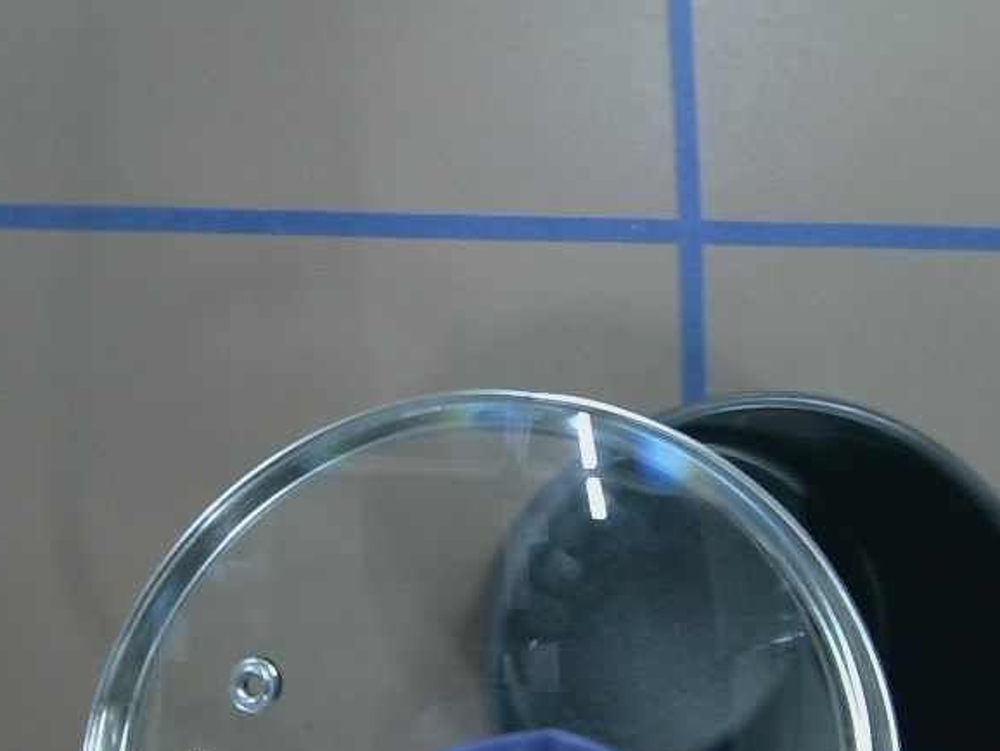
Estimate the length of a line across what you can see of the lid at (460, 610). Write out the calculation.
Actual size: about 17.6 cm
Opposite edges: (135, 610), (853, 610)
Size in the image = 853 - 135 = 718 px
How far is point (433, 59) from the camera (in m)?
0.325
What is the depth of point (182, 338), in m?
0.316
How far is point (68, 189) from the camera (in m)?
0.317
